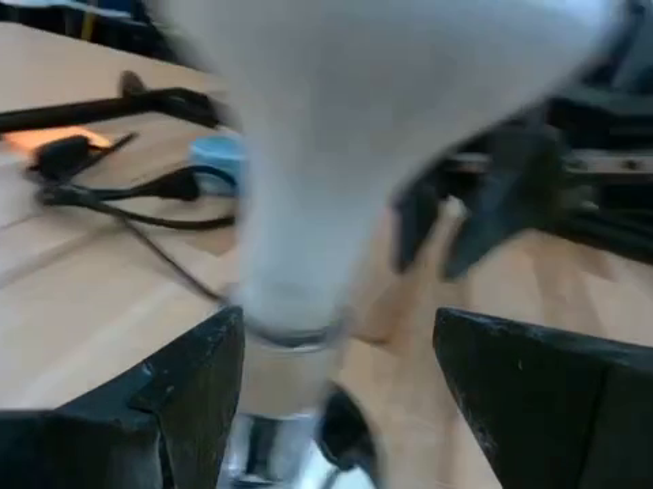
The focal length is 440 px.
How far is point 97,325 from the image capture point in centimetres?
22.7

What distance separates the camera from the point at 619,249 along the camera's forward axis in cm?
50.5

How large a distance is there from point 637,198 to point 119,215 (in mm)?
313

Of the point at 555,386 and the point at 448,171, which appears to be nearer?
the point at 555,386

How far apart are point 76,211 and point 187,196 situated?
87 mm

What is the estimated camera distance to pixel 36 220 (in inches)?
11.78

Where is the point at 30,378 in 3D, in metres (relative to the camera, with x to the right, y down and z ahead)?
(-0.135, 0.061, 0.188)

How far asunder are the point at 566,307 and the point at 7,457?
1.326 feet

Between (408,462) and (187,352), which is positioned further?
(408,462)

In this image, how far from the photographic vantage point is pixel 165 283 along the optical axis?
27.3 cm

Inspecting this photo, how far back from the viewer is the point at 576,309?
37.3 cm

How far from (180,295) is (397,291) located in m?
0.158

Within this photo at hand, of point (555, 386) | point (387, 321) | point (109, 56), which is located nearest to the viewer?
point (555, 386)

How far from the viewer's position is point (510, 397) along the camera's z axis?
0.255 ft

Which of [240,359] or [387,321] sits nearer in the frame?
[240,359]

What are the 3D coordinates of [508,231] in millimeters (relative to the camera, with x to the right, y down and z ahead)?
(91, -6, 230)

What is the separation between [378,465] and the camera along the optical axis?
197mm

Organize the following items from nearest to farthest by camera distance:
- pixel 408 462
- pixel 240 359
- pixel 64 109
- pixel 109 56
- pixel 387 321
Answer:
pixel 240 359, pixel 408 462, pixel 387 321, pixel 64 109, pixel 109 56

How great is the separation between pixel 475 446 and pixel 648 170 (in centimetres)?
15.1

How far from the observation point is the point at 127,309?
244 mm

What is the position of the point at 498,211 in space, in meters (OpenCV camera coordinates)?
(0.082, -0.016, 0.220)

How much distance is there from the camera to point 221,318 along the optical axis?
0.094 m

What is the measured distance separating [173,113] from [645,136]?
1.778ft
